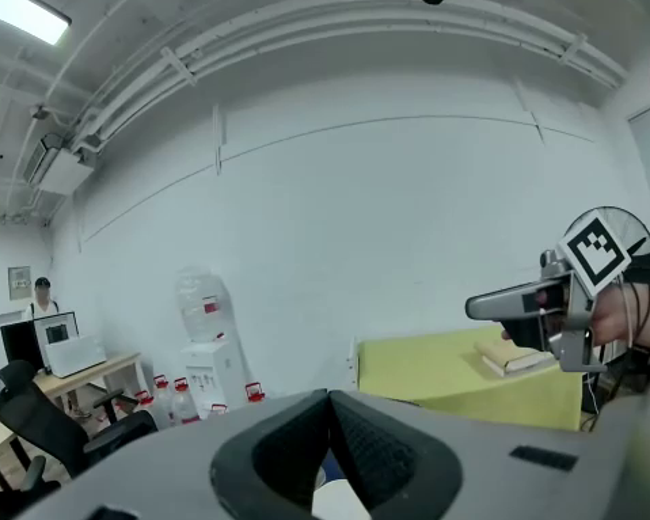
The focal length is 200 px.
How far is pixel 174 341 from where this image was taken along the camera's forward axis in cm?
154.3

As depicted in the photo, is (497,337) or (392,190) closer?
(497,337)

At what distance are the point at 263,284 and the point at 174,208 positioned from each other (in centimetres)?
112.5

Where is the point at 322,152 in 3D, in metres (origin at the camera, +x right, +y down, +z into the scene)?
(-0.019, -0.752, 1.379)

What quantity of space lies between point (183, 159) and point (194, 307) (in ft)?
4.48

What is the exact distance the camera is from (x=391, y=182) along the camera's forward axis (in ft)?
4.24

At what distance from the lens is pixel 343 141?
4.455 feet

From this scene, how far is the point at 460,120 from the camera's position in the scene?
1.23m

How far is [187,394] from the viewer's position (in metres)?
1.33

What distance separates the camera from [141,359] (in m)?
1.64

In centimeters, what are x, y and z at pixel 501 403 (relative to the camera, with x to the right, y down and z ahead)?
(64.1, 49.5, 48.9)

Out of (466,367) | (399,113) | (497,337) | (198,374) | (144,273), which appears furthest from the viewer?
(144,273)

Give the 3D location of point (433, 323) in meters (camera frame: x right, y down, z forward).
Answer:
(0.712, 0.404, 1.205)

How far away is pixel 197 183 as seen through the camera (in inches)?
61.09

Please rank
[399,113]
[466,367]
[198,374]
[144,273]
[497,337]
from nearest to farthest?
[466,367], [497,337], [198,374], [399,113], [144,273]

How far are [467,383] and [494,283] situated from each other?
2.958ft

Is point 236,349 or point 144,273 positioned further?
point 144,273

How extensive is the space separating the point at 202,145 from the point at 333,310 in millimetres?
1770

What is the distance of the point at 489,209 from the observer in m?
1.18

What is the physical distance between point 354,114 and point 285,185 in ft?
2.38

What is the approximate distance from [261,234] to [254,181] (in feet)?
1.34

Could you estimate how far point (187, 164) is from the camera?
1586 mm
